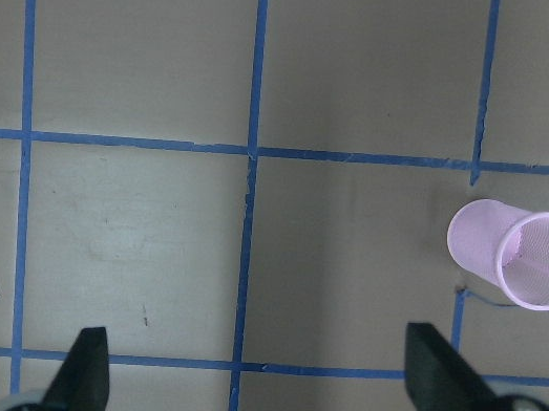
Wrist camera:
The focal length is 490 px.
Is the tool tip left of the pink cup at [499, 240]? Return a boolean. true
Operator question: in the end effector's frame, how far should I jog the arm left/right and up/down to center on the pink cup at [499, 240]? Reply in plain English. To center the pink cup at [499, 240] on the tool axis, the gripper moves 9.4in right and 1.7in down.
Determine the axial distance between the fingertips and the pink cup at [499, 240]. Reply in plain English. The gripper's remaining advance to be level with the pink cup at [499, 240] is 10.7in.
